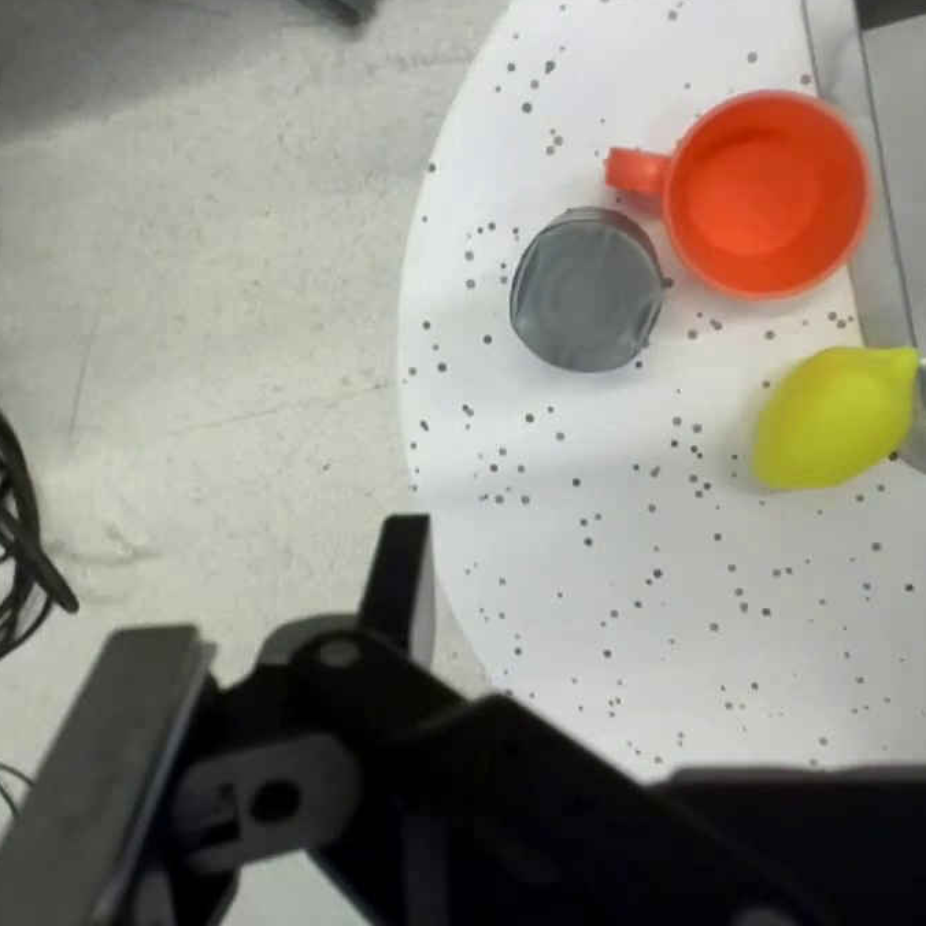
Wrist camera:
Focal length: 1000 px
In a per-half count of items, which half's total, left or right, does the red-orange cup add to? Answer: Right.
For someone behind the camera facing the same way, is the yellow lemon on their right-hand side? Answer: Yes.
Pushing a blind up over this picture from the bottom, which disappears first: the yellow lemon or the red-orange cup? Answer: The yellow lemon.
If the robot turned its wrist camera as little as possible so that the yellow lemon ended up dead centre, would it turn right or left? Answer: Right.
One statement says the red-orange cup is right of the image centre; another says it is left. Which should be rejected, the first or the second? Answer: The second.
